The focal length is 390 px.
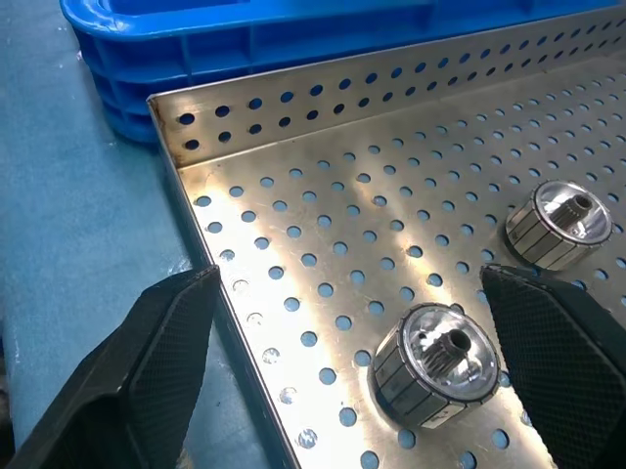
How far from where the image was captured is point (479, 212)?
0.195m

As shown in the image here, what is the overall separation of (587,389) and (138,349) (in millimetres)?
75

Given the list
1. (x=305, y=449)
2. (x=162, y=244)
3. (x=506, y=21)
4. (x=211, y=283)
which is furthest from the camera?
(x=506, y=21)

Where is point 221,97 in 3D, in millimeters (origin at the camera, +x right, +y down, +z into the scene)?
(-36, -57, 162)

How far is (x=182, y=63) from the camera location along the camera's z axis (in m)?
0.154

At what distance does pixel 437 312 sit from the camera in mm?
136

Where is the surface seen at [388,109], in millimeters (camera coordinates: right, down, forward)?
(47, -71, 222)

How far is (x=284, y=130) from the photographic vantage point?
0.647 ft

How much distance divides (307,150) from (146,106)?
0.258ft

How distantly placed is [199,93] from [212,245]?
0.063 m

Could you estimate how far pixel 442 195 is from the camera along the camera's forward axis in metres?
0.197

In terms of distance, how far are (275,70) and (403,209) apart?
0.288ft

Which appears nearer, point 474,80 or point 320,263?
point 320,263

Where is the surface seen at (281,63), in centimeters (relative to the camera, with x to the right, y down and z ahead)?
(-1.1, -7.7, 17.4)

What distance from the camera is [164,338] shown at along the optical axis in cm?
6.8

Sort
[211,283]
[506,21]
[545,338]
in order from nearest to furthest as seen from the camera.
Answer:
[545,338] → [211,283] → [506,21]

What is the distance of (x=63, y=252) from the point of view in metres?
0.157

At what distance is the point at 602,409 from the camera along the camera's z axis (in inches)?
2.42

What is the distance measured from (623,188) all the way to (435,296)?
14.5 centimetres

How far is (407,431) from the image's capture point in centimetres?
13.7

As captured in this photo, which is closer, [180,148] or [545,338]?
[545,338]

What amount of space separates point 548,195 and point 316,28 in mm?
128

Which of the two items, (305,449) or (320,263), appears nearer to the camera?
(305,449)
